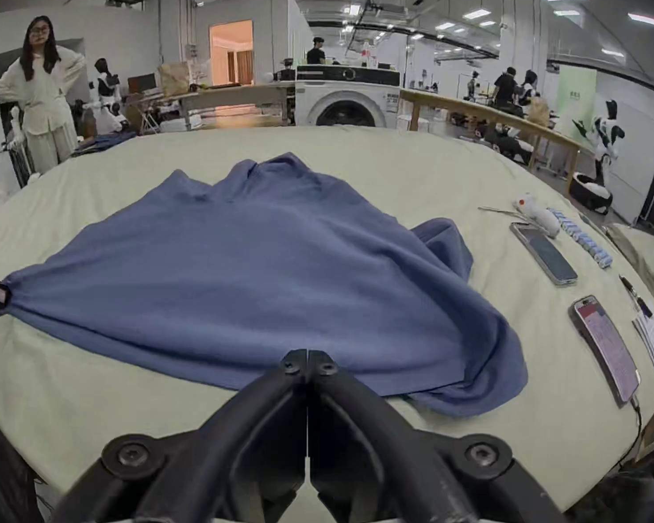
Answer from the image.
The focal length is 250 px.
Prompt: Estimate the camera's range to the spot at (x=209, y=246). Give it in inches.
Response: 9.3in

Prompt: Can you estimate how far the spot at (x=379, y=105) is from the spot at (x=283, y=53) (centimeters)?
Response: 521.0cm

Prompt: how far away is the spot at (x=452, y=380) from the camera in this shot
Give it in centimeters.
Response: 16.8cm

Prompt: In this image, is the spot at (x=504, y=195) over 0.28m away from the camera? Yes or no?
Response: yes

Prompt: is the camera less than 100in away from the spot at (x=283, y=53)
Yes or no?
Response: no

